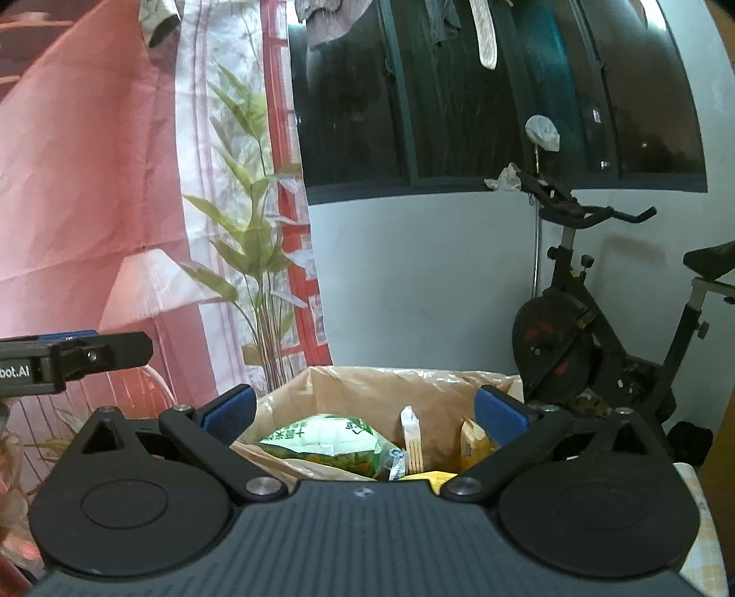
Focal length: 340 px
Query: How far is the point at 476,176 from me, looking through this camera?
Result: 1.513 metres.
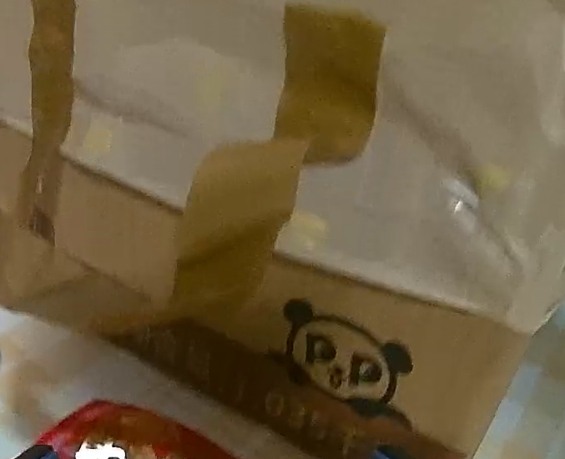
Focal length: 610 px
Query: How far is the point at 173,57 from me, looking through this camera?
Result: 0.186 metres.
